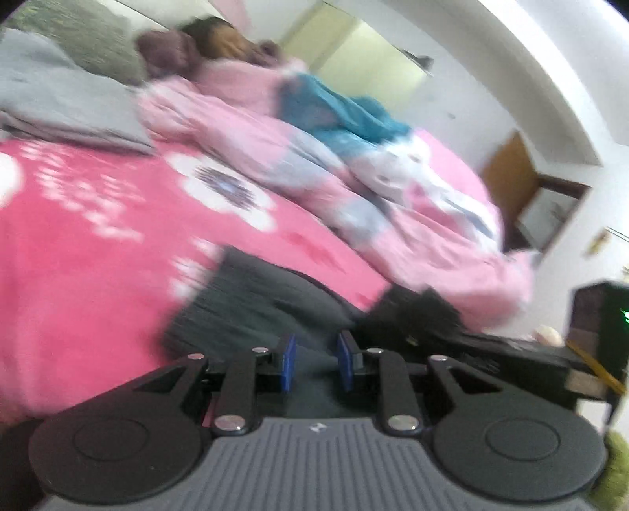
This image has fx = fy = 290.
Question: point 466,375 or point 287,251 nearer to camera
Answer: point 466,375

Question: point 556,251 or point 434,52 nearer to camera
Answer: point 556,251

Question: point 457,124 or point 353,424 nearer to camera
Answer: point 353,424

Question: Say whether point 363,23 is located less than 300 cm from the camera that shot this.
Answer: yes

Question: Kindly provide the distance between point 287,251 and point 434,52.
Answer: 282 cm

